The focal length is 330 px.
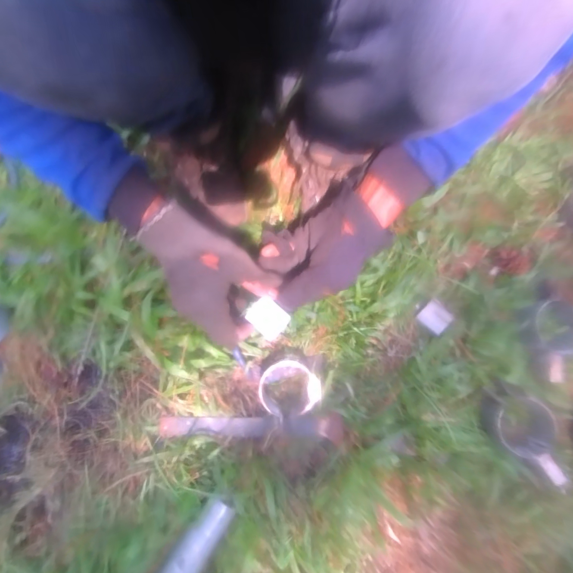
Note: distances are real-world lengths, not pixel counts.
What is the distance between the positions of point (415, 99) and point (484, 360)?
0.437 meters

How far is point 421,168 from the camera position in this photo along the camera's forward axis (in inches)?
13.89

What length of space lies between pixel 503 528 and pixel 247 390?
0.402m

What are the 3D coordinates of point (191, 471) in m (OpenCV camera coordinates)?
(-0.136, 0.265, 0.474)

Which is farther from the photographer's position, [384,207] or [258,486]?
[258,486]

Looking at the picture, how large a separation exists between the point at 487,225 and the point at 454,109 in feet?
1.390

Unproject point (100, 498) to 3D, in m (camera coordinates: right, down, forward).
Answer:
(-0.274, 0.312, 0.487)

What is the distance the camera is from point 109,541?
0.463m

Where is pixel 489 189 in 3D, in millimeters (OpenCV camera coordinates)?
(333, -160, 550)

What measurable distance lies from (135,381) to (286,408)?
23.5cm

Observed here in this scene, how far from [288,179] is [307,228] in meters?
0.185

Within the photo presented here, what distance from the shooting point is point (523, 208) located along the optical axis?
544 millimetres

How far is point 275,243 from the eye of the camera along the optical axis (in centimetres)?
43.2

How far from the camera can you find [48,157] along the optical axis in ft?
1.033

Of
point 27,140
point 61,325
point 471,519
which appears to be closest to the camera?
point 27,140

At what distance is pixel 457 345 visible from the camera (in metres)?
0.498

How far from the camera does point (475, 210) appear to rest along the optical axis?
54.2cm

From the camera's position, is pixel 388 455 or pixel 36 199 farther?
pixel 36 199

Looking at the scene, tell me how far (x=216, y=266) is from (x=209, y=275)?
1.3 cm

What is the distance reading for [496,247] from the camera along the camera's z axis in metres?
0.530

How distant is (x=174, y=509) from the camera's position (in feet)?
1.546

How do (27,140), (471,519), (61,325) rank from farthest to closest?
(61,325) → (471,519) → (27,140)

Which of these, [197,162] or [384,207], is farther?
[197,162]
